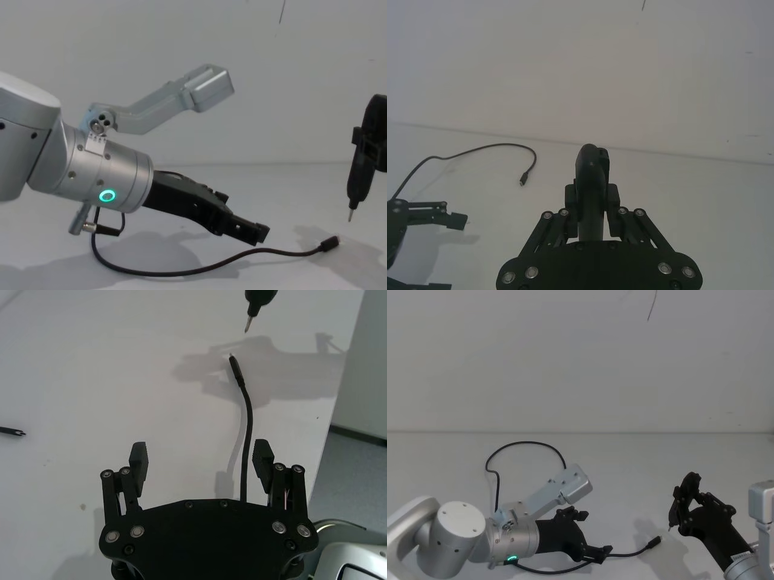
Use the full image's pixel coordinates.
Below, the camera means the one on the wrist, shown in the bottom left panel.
The distance between the lens and the spot at pixel (295, 565) is 9.8cm.
The spot at pixel (182, 299) sits 37.5cm from the camera.
Between the spot at pixel (182, 299) and the spot at pixel (310, 385), the distance is 24.0cm.
